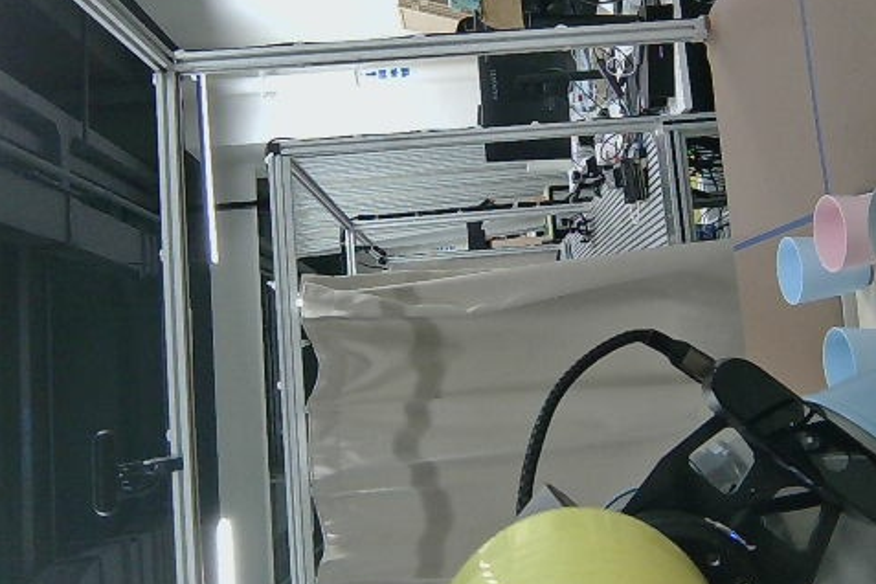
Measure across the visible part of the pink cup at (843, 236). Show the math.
True span ≈ 6.9 cm
Edge pixels: (840, 196), (846, 267)
Span in the image = √((846 − 840)² + (267 − 196)²) = 71 px
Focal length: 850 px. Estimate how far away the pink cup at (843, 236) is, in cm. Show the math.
Distance from the camera = focal length × true span / span in the image = 850 × 6.9 / 71 = 82.6 cm
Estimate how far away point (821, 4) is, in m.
1.007
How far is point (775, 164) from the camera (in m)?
1.202
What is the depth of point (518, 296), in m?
1.955
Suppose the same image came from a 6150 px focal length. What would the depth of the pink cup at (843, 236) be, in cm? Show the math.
Distance from the camera = focal length × true span / span in the image = 6150 × 6.9 / 71 = 597.7 cm
